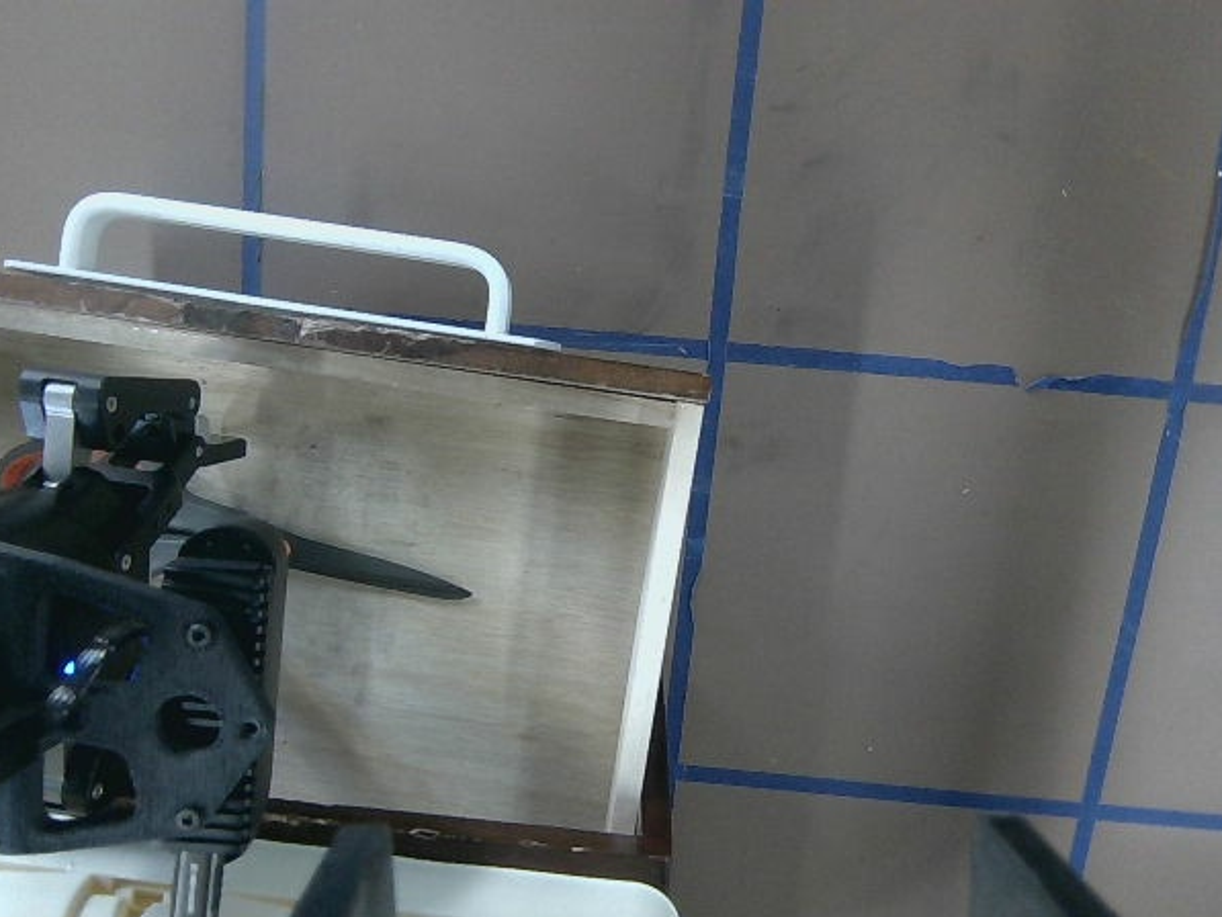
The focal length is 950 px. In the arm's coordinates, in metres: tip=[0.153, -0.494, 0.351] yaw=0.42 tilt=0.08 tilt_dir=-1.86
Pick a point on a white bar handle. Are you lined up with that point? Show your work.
White bar handle: at (101, 209)
Going straight down, the gripper lands at: (664, 563)
Error right in the picture ≈ -0.202 m
Error up in the picture ≈ 0.135 m
Picture right, in the arm's axes = (cos(yaw), sin(yaw)) = (cos(0.42), sin(0.42)) = (0.913, 0.408)
Picture up, in the arm's axes = (-sin(yaw), cos(yaw)) = (-0.408, 0.913)
Move = error right · picture right + error up · picture up = -0.202 · (0.913, 0.408) + 0.135 · (-0.408, 0.913) = (-0.240, 0.041) m
Goal = tip + move = (0.153, -0.494) + (-0.240, 0.041) = (-0.087, -0.453) m
Length of the move = √((-0.240)² + 0.041²) = 0.243 m
Lined up (within 0.02 m)? 0.243 ≥ 0.02, so no
